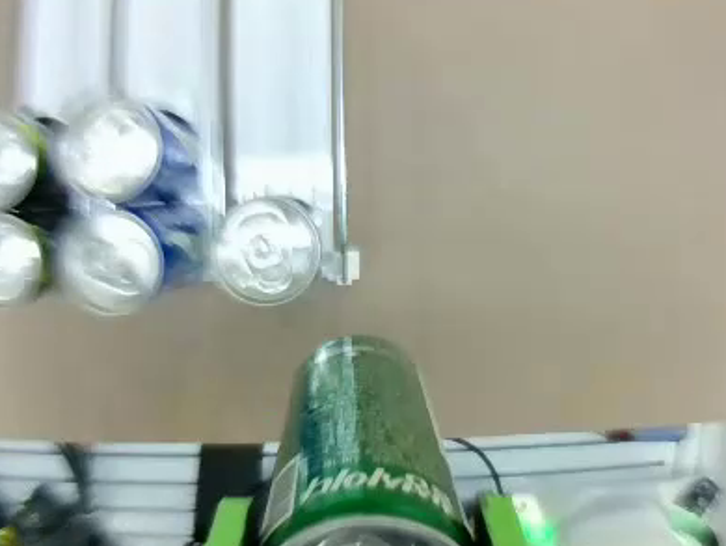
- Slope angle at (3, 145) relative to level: 6°
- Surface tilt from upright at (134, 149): 86°
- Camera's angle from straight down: 8°
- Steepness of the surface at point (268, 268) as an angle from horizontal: 3°
